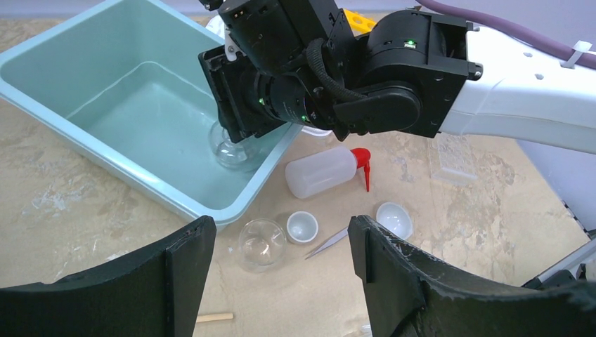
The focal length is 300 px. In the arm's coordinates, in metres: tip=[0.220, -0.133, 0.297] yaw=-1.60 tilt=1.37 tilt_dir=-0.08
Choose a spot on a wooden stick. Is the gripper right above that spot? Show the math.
Wooden stick: at (218, 316)
Spot straight below the gripper: (236, 300)
Gap right in the image ≈ -0.020 m
Gap up in the image ≈ -0.020 m
Image right, in the arm's axes = (cos(yaw), sin(yaw)) = (cos(-1.60), sin(-1.60)) = (-0.029, -1.000)
Image up, in the arm's axes = (-sin(yaw), cos(yaw)) = (1.000, -0.029)
Move = gap right * image right + gap up * image up = -0.020 * (-0.029, -1.000) + (-0.020) * (1.000, -0.029) = (-0.019, 0.021) m
Target = tip + move = (0.220, -0.133) + (-0.019, 0.021) = (0.201, -0.112) m
Distance to move = sqrt((-0.019)^2 + 0.021^2) = 0.028 m
Lined up (within 0.02 m)? 0.028 >= 0.02, so no
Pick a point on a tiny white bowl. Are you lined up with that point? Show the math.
Tiny white bowl: at (303, 225)
Spot straight below the gripper: (236, 300)
Gap right in the image ≈ 0.080 m
Gap up in the image ≈ 0.099 m
Image right, in the arm's axes = (cos(yaw), sin(yaw)) = (cos(-1.60), sin(-1.60)) = (-0.029, -1.000)
Image up, in the arm's axes = (-sin(yaw), cos(yaw)) = (1.000, -0.029)
Move = gap right * image right + gap up * image up = 0.080 * (-0.029, -1.000) + 0.099 * (1.000, -0.029) = (0.097, -0.083) m
Target = tip + move = (0.220, -0.133) + (0.097, -0.083) = (0.317, -0.216) m
Distance to move = sqrt(0.097^2 + (-0.083)^2) = 0.128 m
Lined up (within 0.02 m)? 0.128 >= 0.02, so no
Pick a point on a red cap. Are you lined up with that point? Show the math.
Red cap: at (360, 152)
Spot straight below the gripper: (236, 300)
Gap right in the image ≈ 0.176 m
Gap up in the image ≈ 0.231 m
Image right, in the arm's axes = (cos(yaw), sin(yaw)) = (cos(-1.60), sin(-1.60)) = (-0.029, -1.000)
Image up, in the arm's axes = (-sin(yaw), cos(yaw)) = (1.000, -0.029)
Move = gap right * image right + gap up * image up = 0.176 * (-0.029, -1.000) + 0.231 * (1.000, -0.029) = (0.226, -0.183) m
Target = tip + move = (0.220, -0.133) + (0.226, -0.183) = (0.446, -0.316) m
Distance to move = sqrt(0.226^2 + (-0.183)^2) = 0.291 m
Lined up (within 0.02 m)? 0.291 >= 0.02, so no
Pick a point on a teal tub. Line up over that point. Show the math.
Teal tub: at (104, 76)
Spot straight below the gripper: (236, 300)
Gap right in the image ≈ -0.220 m
Gap up in the image ≈ 0.275 m
Image right, in the arm's axes = (cos(yaw), sin(yaw)) = (cos(-1.60), sin(-1.60)) = (-0.029, -1.000)
Image up, in the arm's axes = (-sin(yaw), cos(yaw)) = (1.000, -0.029)
Move = gap right * image right + gap up * image up = -0.220 * (-0.029, -1.000) + 0.275 * (1.000, -0.029) = (0.281, 0.212) m
Target = tip + move = (0.220, -0.133) + (0.281, 0.212) = (0.501, 0.079) m
Distance to move = sqrt(0.281^2 + 0.212^2) = 0.352 m
Lined up before moving (within 0.02 m)? 0.352 >= 0.02, so no
